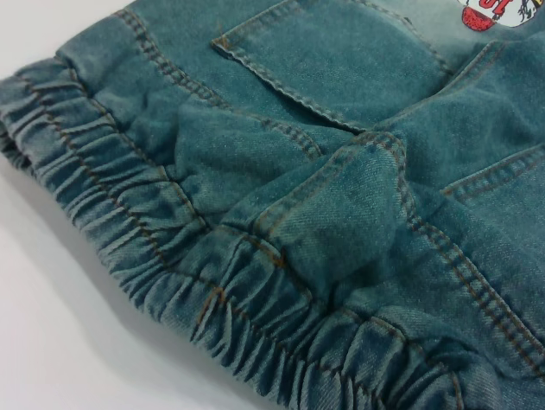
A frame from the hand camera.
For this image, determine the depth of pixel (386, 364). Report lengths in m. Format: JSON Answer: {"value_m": 0.202}
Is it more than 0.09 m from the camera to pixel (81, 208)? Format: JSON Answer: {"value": true}
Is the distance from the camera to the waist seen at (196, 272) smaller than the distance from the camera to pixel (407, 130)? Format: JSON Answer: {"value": true}
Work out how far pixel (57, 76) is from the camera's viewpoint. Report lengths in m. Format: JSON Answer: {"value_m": 0.238}
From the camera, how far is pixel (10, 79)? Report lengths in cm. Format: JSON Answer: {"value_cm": 22.9}
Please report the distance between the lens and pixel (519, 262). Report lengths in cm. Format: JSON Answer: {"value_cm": 24.0}
